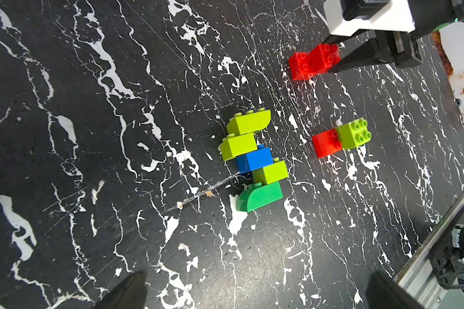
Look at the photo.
Please estimate how far the lime brick at x=340, y=137 lies ahead of the gripper tips along its pointing axis. [metres] Number only.
0.23
Is the pointing axis of your fingers within 0.05 meters of the lime brick at x=340, y=137? Write 1 for yes and 0 for no.
0
